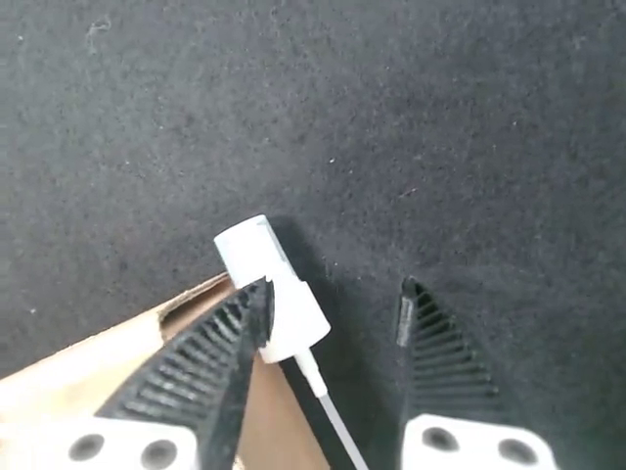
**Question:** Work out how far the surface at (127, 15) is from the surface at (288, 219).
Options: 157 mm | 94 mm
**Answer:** 94 mm

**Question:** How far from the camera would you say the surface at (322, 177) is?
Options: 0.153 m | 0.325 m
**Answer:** 0.153 m

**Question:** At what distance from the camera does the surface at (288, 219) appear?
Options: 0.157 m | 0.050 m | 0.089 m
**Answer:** 0.157 m

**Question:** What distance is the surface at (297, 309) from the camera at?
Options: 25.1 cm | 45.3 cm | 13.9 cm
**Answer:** 13.9 cm

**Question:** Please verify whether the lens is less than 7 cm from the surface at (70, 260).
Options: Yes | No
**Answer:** No

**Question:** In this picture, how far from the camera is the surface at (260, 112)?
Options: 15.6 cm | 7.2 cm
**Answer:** 15.6 cm

